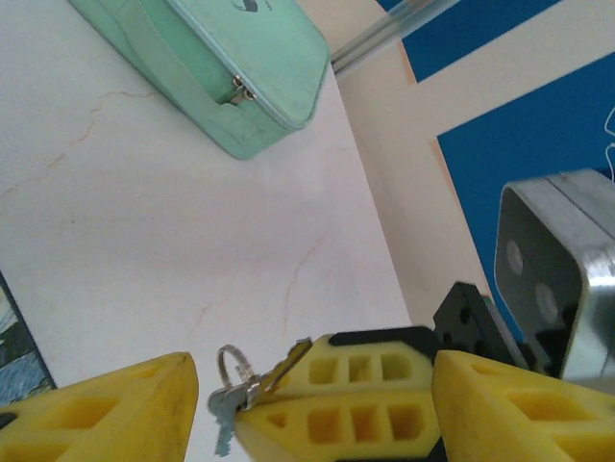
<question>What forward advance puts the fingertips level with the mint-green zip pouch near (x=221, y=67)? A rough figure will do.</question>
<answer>approx. 304 mm</answer>
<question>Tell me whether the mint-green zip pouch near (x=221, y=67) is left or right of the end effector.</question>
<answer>left</answer>
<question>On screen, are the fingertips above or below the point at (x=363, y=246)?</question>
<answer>below</answer>
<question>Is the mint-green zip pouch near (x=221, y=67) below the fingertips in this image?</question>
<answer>no</answer>
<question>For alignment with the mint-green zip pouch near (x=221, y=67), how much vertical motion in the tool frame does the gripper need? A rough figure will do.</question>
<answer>up 57 mm</answer>
